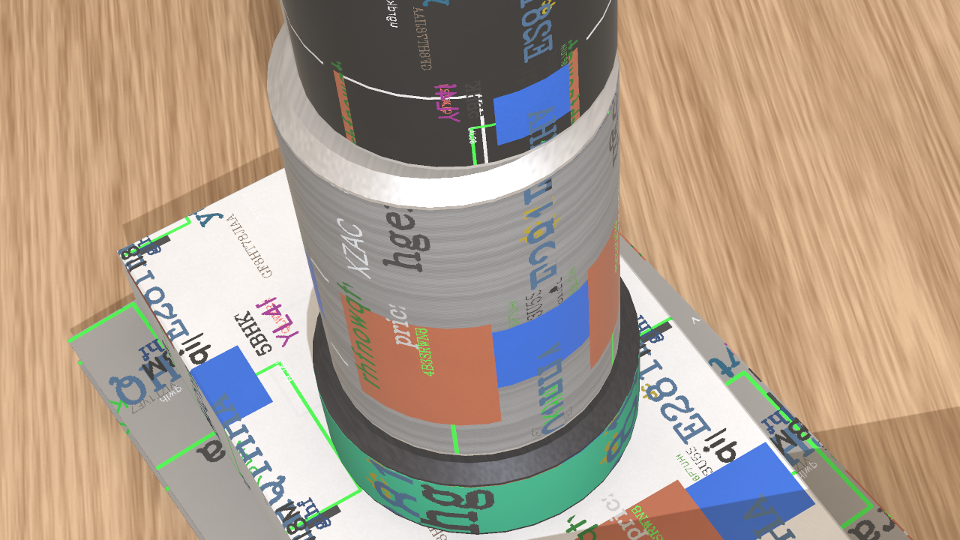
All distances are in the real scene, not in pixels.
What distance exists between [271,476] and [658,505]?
0.103 metres

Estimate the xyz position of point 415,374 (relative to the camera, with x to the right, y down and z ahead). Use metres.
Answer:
(-0.015, 0.024, 0.423)

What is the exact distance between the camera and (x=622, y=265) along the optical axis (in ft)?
1.730

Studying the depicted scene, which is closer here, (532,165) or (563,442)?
(532,165)

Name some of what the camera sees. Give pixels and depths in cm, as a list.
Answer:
- can (460, 275): 38.7 cm

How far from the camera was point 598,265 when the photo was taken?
41.4cm

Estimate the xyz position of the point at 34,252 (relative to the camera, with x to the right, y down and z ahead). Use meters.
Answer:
(-0.144, -0.006, 0.598)

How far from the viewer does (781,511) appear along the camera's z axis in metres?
0.480

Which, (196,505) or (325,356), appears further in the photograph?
(196,505)

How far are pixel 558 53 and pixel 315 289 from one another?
0.114 meters

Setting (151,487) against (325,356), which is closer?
(325,356)

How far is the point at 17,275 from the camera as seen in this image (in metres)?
0.593

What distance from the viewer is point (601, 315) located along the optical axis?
0.434 m

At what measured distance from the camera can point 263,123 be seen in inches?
24.49

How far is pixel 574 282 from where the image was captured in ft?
1.338

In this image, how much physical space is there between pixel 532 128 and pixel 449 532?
0.521ft

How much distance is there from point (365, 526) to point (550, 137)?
0.160 meters

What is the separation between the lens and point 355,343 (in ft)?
1.399
